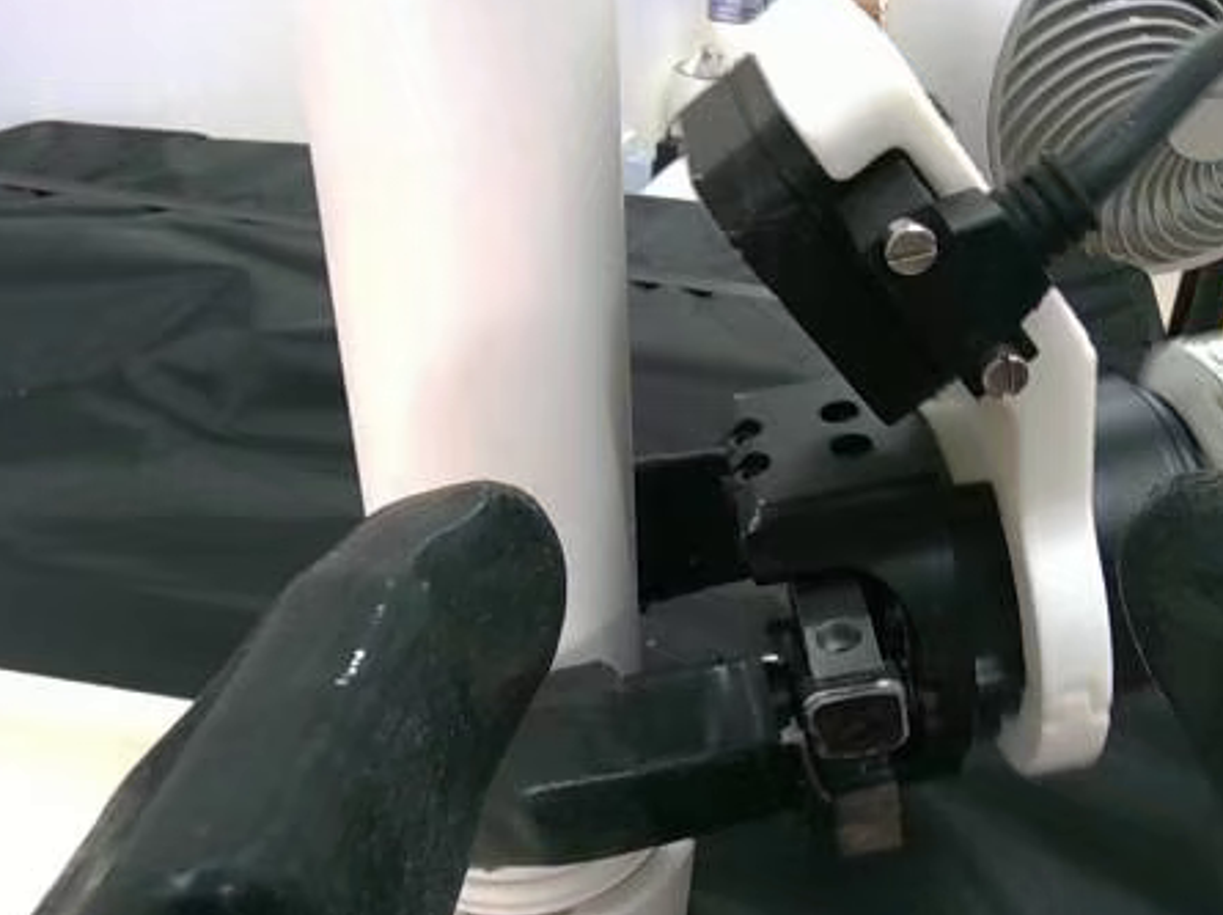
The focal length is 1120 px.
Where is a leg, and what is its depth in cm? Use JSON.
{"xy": [446, 174], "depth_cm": 14.8}
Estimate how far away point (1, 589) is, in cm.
27.4
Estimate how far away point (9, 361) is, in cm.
38.0
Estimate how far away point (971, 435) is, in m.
0.15
